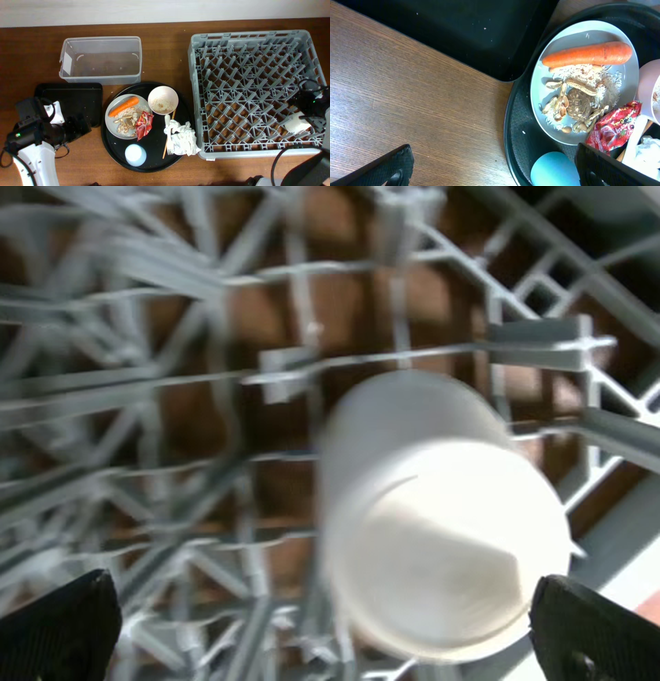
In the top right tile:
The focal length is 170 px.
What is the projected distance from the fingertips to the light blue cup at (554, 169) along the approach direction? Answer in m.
roughly 0.105 m

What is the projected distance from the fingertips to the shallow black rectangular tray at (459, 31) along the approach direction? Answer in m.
roughly 0.157 m

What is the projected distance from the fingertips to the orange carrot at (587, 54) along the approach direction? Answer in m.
roughly 0.161 m

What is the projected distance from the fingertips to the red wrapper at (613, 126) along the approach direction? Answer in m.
roughly 0.136 m

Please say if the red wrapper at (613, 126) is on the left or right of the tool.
right

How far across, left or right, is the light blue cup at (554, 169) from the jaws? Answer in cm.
right 8.9 cm

